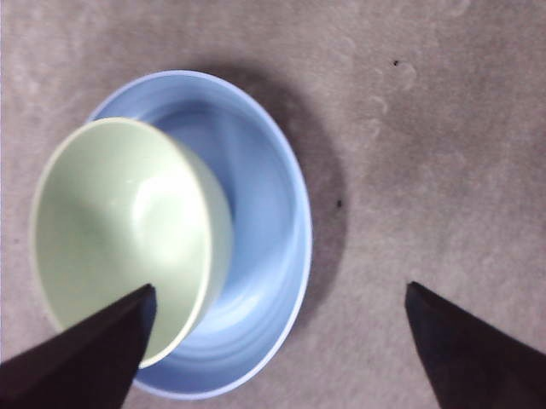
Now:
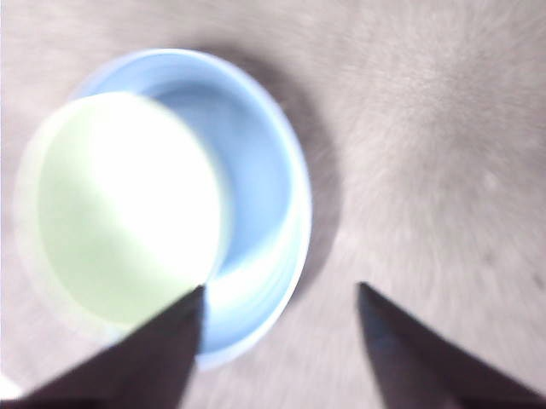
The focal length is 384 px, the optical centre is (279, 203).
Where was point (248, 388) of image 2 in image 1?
hidden
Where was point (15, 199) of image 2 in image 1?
out of view
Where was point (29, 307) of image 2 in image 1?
out of view
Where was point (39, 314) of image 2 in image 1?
out of view
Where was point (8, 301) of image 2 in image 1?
out of view
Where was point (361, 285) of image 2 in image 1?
on the gripper
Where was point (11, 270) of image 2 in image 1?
out of view
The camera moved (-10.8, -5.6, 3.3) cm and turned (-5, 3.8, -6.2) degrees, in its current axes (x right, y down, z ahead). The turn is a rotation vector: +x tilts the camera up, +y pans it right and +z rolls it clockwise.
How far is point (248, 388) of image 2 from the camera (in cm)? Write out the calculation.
Same point in image 1: hidden, so can't triangulate
Depth by eye ≈ 25.0 cm
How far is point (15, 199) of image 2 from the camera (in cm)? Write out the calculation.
Same point in image 1: out of view, so can't triangulate
Depth by eye ≈ 31.8 cm
